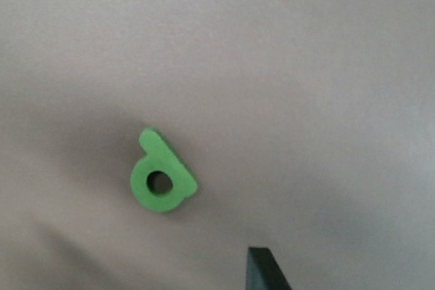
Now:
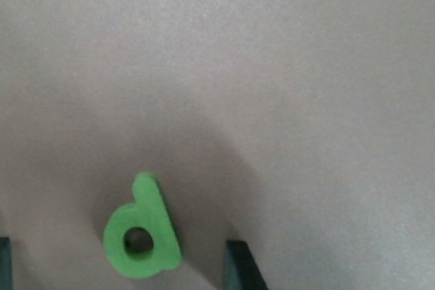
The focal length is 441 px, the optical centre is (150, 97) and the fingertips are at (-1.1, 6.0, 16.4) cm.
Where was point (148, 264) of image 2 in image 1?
[172, 196]
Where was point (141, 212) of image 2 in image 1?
[153, 158]
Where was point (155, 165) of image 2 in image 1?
[153, 120]
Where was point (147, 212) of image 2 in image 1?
[157, 157]
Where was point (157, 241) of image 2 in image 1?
[173, 177]
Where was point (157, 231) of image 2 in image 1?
[170, 169]
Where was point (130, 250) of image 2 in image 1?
[154, 190]
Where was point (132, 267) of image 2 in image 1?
[160, 203]
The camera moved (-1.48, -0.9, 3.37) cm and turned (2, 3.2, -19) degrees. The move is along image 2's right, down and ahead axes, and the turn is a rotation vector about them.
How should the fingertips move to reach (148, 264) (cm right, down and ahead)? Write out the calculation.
Match in image 1: (172, 196)
Lens distortion: small
With the camera's turn undone = (172, 196) rotated by (-2, -3.2, 19) degrees = (112, 210)
Parallax in y = 210 - 264 = -54 px
Pixels from centre = 210 - 97 = 113 px
Depth = (focal length * move down - pixels from centre * move ahead) / parallax = (441 * (-0.9) - 113 * 3.37) / (-54) = (-396.9 - 380.81) / (-54) = -777.71 / (-54) = 14.4 cm
Right of the camera = (x - centre x) * depth / focal length = (148 - 150) * 14.4 / 441 = -0.1 cm
Down from the camera = (y - centre y) * depth / focal length = (264 - 97) * 14.4 / 441 = 5.5 cm
From the fingertips = (right, down, depth) - fingertips = (-0.1, 5.5, 14.4) - (-1.1, 6.0, 16.4) = (1.0, -0.5, -2.0) cm
Between the fingers? yes
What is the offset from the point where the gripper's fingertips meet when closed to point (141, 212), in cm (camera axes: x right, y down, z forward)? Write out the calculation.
Match in image 1: (153, 158)
Lens distortion: small
With the camera's turn undone = (153, 158) rotated by (-2, -3.2, 19) degrees = (106, 167)
Parallax in y = 167 - 212 = -45 px
Pixels from centre = 167 - 97 = 70 px
Depth = (focal length * move down - pixels from centre * move ahead) / parallax = (441 * (-0.9) - 70 * 3.37) / (-45) = (-396.9 - 235.9) / (-45) = -632.8 / (-45) = 14.1 cm
Right of the camera = (x - centre x) * depth / focal length = (141 - 150) * 14.1 / 441 = -0.3 cm
Down from the camera = (y - centre y) * depth / focal length = (212 - 97) * 14.1 / 441 = 3.7 cm
From the fingertips = (right, down, depth) - fingertips = (-0.3, 3.7, 14.1) - (-1.1, 6.0, 16.4) = (0.8, -2.3, -2.3) cm
Between the fingers? no
